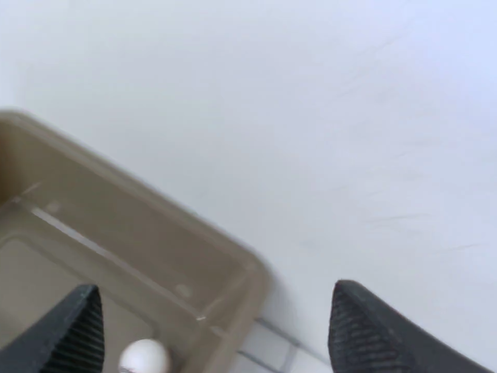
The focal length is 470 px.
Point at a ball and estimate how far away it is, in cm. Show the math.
Position in the image: (144, 358)
Edges: (120, 356), (169, 356)
Size in pixels = 169 − 120 = 49 px
Real size ≈ 3.9 cm
Depth = focal length × real size / size in pixels = 470 × 3.9 / 49 = 37.4 cm
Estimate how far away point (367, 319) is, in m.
0.096
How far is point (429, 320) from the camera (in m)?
0.341
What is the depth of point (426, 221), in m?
0.286
